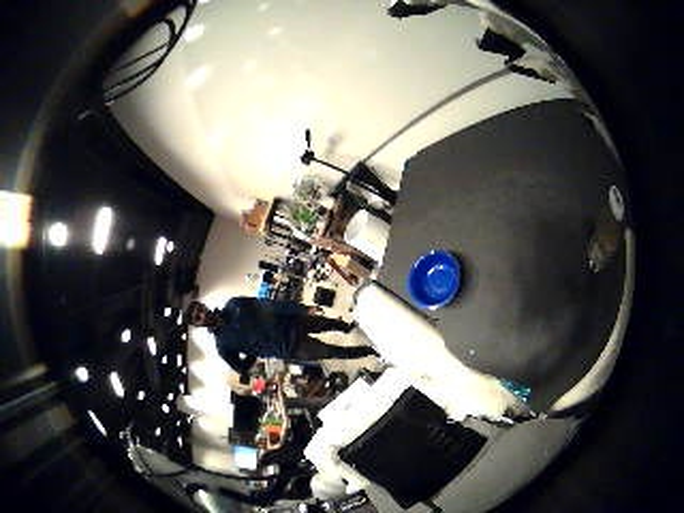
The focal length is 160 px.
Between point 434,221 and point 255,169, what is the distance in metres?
1.77

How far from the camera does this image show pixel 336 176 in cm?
127.9

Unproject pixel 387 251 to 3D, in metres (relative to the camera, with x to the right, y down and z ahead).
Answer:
(0.216, -0.008, 0.730)

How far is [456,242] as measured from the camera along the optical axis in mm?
442

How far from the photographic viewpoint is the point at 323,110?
0.68 m

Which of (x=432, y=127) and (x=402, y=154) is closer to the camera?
(x=432, y=127)

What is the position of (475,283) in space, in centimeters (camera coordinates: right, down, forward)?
(35.6, 8.0, 35.0)

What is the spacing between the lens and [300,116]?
75.5cm

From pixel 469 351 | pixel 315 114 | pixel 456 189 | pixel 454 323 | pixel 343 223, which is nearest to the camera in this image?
pixel 469 351

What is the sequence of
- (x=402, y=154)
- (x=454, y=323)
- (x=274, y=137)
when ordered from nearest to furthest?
(x=454, y=323)
(x=402, y=154)
(x=274, y=137)

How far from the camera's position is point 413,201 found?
26.68 inches

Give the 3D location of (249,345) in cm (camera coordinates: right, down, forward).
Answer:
(-63.6, 64.2, 95.0)

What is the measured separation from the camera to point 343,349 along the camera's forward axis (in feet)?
4.43

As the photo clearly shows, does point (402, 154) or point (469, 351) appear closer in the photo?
point (469, 351)

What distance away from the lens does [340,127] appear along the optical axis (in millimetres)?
777

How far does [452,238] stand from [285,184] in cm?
174.3

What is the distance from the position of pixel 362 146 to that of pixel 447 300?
3.073ft

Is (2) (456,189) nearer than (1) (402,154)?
Yes

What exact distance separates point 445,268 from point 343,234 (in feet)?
3.51

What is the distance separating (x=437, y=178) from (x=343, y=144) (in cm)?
62.4

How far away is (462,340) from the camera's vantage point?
0.32 m

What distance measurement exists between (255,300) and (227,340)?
369 mm

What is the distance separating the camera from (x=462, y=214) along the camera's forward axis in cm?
44.3
